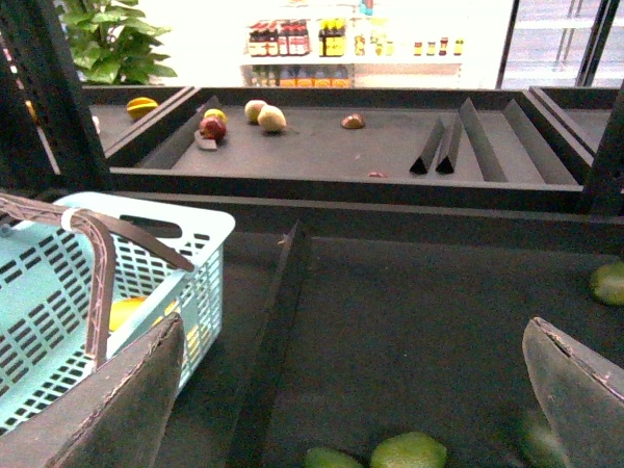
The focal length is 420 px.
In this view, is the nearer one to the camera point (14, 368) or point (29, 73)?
point (14, 368)

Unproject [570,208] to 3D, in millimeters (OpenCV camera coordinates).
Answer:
(495, -49, 779)

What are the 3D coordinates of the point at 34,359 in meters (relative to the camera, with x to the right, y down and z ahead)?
(-0.379, 0.171, 0.565)

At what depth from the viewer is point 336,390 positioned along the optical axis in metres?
0.555

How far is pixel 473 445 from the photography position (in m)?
0.473

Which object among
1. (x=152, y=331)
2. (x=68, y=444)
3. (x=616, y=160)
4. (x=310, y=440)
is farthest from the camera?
(x=616, y=160)

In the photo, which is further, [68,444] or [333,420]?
[333,420]

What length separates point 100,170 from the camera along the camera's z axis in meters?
0.905

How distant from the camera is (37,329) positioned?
561 millimetres

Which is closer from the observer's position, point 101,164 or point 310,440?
point 310,440

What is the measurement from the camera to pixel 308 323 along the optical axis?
0.659 m

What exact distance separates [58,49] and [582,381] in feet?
3.131

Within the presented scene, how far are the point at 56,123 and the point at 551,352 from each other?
0.963m

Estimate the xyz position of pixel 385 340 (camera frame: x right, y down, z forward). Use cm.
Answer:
(11.1, 16.2, 62.5)

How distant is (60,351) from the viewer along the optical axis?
59.0 cm

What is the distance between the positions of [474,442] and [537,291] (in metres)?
0.324

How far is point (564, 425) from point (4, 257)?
0.617 metres

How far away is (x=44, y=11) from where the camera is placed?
2.450 ft

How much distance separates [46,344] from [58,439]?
621 millimetres

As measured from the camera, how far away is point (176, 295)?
1.448 feet

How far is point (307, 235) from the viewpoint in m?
0.821

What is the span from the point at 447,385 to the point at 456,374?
0.023 meters

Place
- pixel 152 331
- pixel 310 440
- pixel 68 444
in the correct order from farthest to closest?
pixel 310 440, pixel 152 331, pixel 68 444
